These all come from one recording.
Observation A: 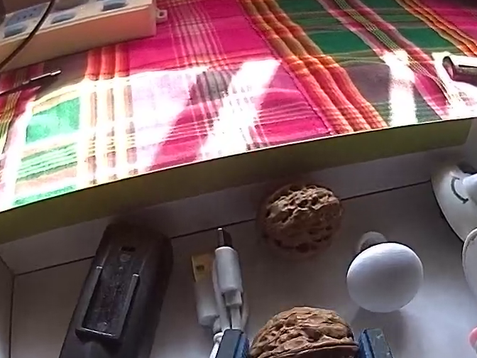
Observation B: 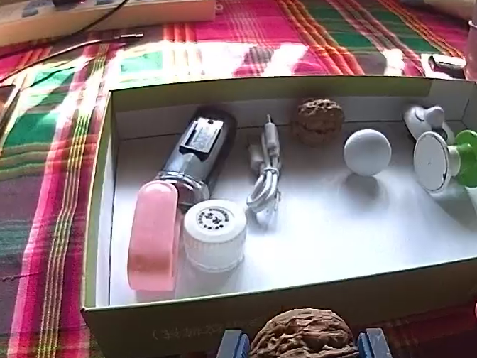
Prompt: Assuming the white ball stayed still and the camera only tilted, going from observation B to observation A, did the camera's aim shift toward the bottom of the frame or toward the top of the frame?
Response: toward the top of the frame

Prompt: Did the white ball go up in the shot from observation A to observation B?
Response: yes

